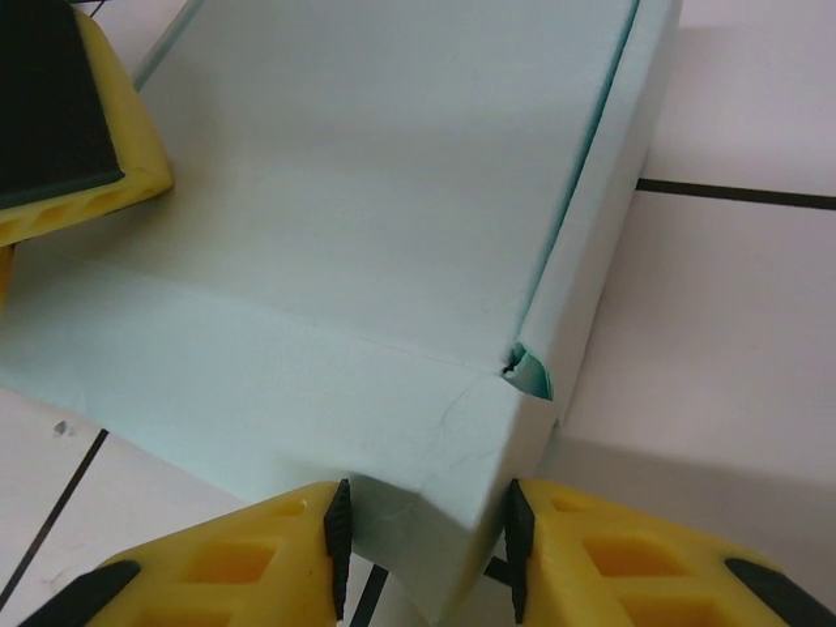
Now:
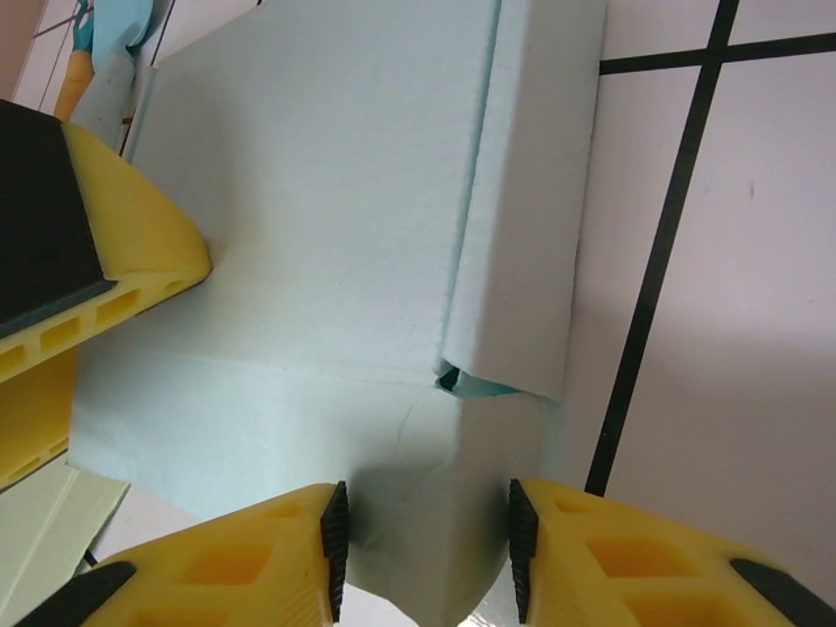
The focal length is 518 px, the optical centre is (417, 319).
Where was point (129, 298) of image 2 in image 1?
moved
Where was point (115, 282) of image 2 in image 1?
moved
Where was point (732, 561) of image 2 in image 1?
on the gripper
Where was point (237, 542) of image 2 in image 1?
on the gripper
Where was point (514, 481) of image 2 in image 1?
on the gripper
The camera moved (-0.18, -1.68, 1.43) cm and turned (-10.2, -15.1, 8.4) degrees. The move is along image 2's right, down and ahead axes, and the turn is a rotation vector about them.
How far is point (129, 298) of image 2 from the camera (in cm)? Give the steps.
Match in image 1: it moved, so can't triangulate
Depth: about 11.0 cm
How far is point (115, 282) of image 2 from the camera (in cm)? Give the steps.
Match in image 1: it moved, so can't triangulate
Depth: about 9.7 cm
